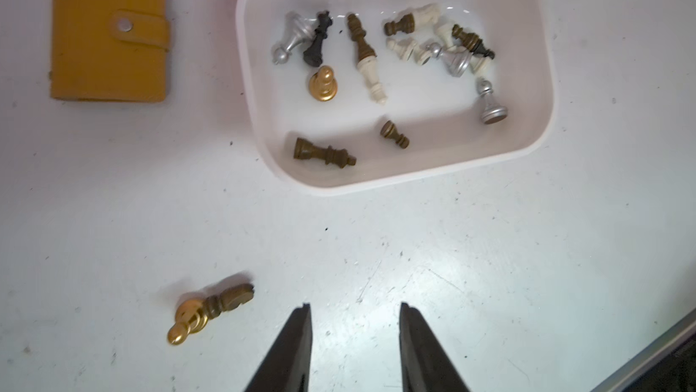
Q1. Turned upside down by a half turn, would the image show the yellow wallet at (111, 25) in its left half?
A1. no

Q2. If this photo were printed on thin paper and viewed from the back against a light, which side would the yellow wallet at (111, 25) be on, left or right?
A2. right

